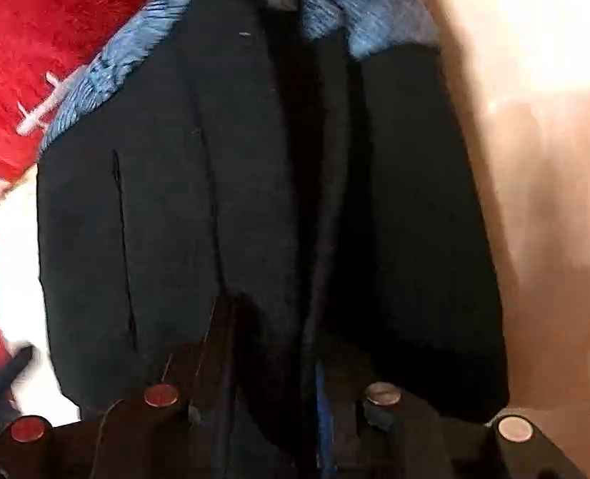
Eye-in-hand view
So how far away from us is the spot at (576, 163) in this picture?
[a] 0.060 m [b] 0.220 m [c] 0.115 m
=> c
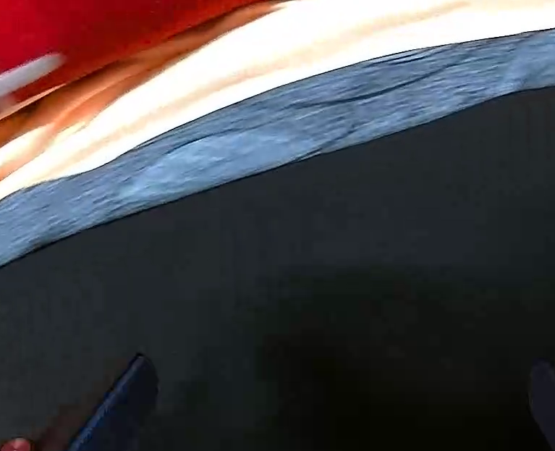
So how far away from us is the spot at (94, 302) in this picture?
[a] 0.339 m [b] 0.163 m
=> b
